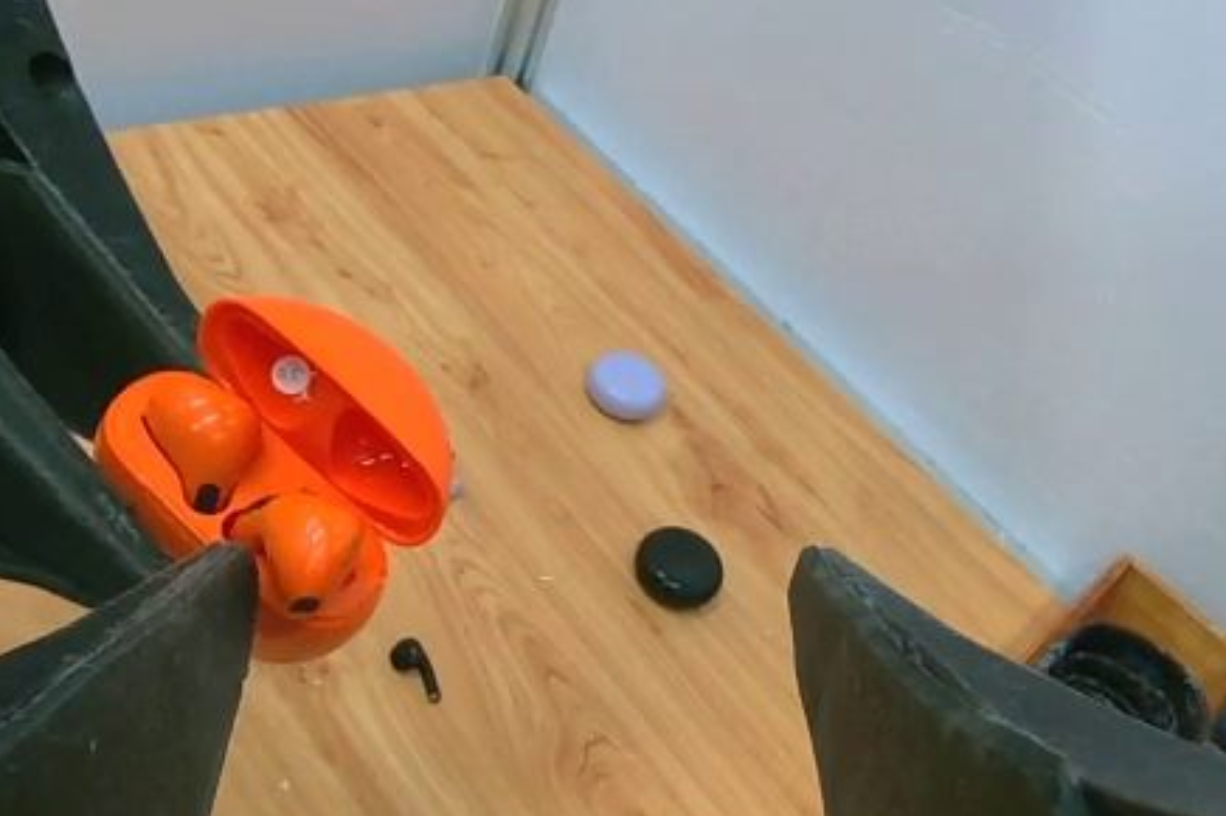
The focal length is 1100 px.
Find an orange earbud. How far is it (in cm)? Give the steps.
Pixel: (203, 426)
Edge pixels: (144, 407), (244, 470)
Apparent size = sqrt((244 - 144)^2 + (470 - 407)^2) = 118 px
Actual size ≈ 1.7 cm
Depth = focal length * actual size / apparent size = 1100 * 1.7 / 118 = 15.8 cm
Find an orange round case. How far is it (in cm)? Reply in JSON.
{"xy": [347, 474], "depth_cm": 16.7}
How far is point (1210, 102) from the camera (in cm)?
57.5
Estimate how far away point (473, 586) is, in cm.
56.0
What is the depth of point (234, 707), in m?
0.143
